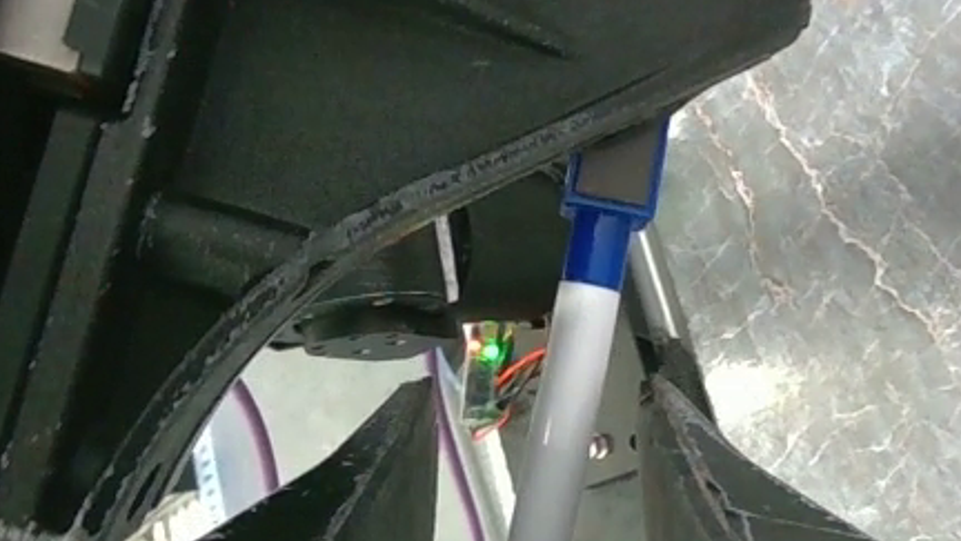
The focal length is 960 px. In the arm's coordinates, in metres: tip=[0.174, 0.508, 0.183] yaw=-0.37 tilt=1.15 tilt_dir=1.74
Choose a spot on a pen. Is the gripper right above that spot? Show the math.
Pen: pixel (555, 493)
Where the gripper would land: (536, 400)
Gap right in the image ≈ 0.013 m
Gap up in the image ≈ -0.011 m
Image right, in the arm's axes = (cos(yaw), sin(yaw)) = (cos(-0.37), sin(-0.37)) = (0.932, -0.362)
Image up, in the arm's axes = (-sin(yaw), cos(yaw)) = (0.362, 0.932)
Move = gap right × image right + gap up × image up = 0.013 × (0.932, -0.362) + (-0.011) × (0.362, 0.932) = (0.008, -0.015) m
Goal = tip + move = (0.174, 0.508) + (0.008, -0.015) = (0.182, 0.493) m
Distance to move = √(0.008² + (-0.015)²) = 0.017 m
Lined up (within 0.02 m)? 0.017 < 0.02, so yes
